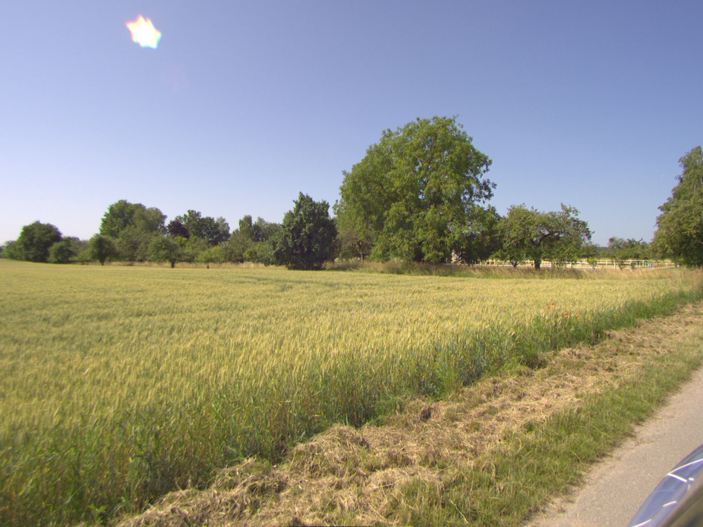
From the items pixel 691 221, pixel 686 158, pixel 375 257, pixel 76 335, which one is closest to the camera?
pixel 76 335

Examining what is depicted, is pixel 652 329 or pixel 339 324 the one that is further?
pixel 652 329

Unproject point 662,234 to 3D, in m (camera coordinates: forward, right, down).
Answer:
(31.24, 21.54, -1.92)

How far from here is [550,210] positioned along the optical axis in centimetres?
3361

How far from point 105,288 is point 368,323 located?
15357 mm

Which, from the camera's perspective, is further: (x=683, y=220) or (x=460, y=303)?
(x=683, y=220)

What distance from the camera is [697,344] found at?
25.3 feet

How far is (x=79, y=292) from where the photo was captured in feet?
55.0

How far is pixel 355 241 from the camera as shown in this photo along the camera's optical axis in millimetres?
53486

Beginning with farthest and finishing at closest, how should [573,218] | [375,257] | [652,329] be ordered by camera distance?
1. [375,257]
2. [573,218]
3. [652,329]

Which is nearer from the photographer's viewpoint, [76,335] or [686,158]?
[76,335]

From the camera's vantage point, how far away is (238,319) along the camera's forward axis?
27.0 ft

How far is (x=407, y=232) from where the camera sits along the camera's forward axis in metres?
40.1

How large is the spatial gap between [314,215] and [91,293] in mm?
28370

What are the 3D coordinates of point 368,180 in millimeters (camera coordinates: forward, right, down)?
(42411, 1609, -7759)

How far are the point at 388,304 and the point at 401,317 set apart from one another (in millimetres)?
3030

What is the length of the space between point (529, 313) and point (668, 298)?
26.8 ft

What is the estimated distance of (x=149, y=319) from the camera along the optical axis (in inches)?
342

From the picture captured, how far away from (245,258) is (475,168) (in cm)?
3972

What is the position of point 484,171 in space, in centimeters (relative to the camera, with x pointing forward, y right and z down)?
(4158, 1249, -841)

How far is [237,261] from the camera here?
6872 centimetres

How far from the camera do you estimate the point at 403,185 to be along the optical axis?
39.5 meters

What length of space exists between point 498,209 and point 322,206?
681 inches
